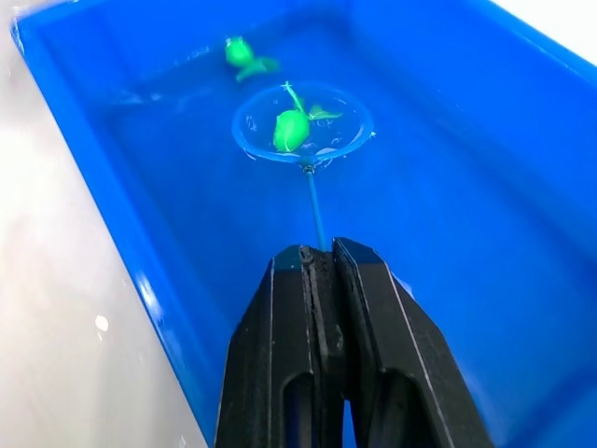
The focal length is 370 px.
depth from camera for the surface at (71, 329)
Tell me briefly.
From where the picture was taken, the surface at (71, 329) is about 17.2 cm away.
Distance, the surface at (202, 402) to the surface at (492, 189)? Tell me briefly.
The distance separating the surface at (202, 402) and the surface at (492, 189) is roughly 16.3 cm.
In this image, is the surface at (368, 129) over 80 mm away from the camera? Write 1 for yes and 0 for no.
1
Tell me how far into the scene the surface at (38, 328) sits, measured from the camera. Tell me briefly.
In this image, the depth of the surface at (38, 328) is roughly 17.4 cm.
